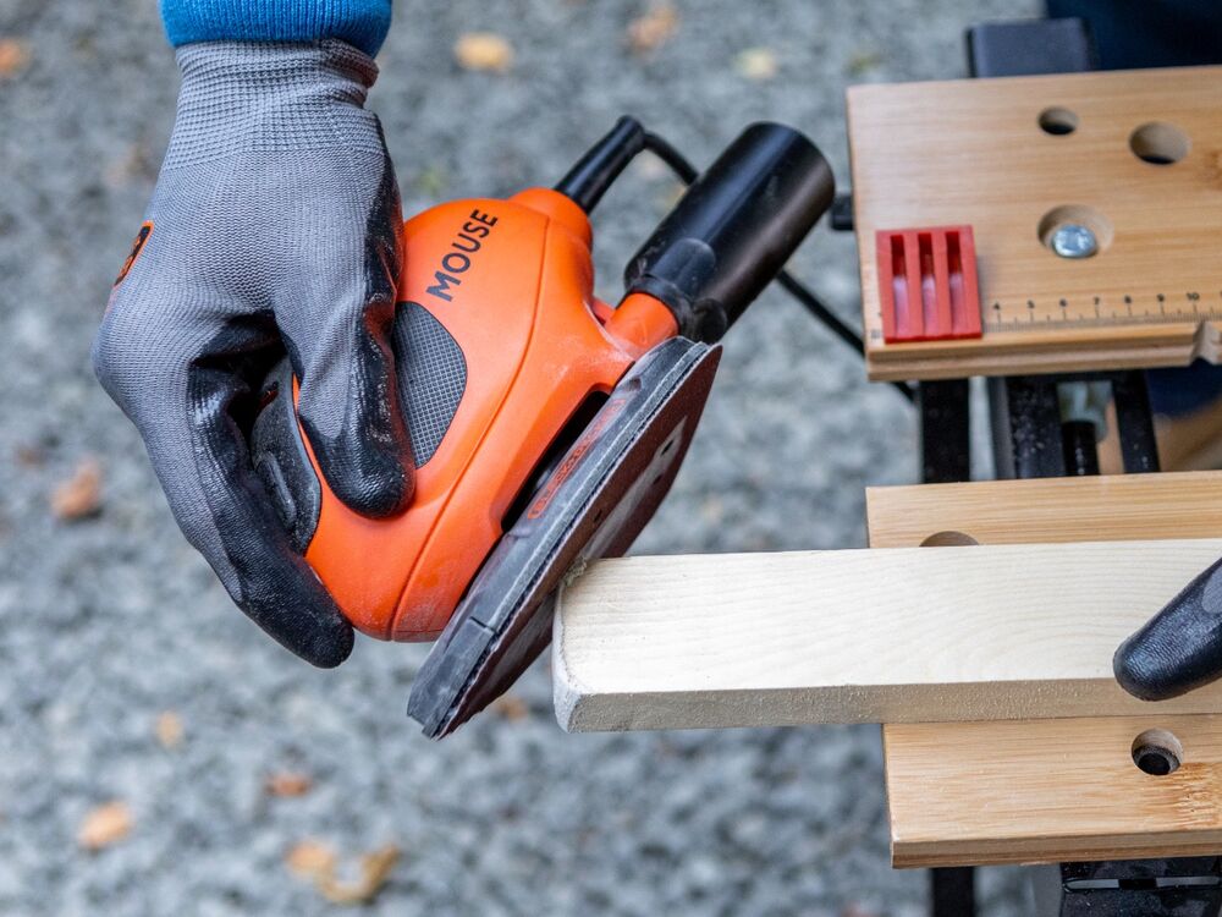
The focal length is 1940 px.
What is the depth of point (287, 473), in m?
0.568
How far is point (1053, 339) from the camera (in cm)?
61.3
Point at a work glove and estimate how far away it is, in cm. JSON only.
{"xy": [254, 300], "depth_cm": 58.3}
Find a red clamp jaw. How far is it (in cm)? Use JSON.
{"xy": [928, 284], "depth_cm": 62.8}
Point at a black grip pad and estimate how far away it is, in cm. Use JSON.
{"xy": [427, 377], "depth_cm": 55.7}
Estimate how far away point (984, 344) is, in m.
0.616
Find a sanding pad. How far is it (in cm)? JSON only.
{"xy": [565, 532], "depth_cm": 52.6}
